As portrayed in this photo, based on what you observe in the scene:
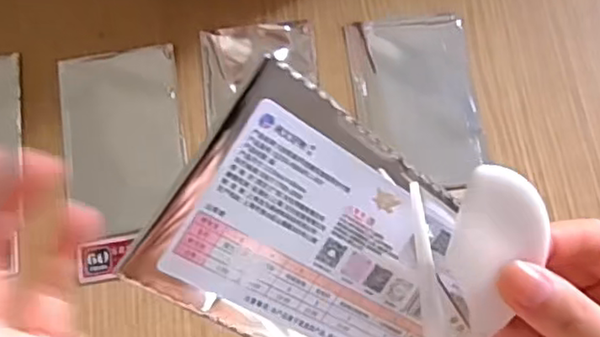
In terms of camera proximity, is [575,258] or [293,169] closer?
[293,169]

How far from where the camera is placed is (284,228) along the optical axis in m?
0.186

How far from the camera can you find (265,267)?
188 millimetres

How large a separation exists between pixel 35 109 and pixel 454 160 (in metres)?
0.263

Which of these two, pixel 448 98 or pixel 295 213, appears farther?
pixel 448 98

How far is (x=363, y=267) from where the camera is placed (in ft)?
0.653

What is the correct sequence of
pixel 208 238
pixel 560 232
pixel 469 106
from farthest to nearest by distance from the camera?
pixel 469 106, pixel 560 232, pixel 208 238

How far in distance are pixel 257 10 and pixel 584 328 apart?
12.00 inches

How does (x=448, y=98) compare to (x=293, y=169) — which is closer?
(x=293, y=169)

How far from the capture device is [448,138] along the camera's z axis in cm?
38.6

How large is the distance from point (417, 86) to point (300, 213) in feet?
0.771

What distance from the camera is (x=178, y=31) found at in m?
0.424

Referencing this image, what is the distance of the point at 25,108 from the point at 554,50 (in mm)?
340

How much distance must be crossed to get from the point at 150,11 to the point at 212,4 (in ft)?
0.137

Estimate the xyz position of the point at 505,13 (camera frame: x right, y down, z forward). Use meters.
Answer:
(0.137, -0.104, 0.415)

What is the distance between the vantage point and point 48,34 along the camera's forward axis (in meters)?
0.436

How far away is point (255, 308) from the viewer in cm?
19.0

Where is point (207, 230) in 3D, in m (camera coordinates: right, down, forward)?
(-0.026, 0.017, 0.178)

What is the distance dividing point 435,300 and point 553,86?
245mm

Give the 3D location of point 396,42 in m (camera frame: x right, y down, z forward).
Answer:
(0.064, -0.083, 0.411)

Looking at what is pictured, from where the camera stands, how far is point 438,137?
38.8cm

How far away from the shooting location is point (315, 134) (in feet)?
0.600

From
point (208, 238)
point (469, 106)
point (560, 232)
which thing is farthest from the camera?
point (469, 106)
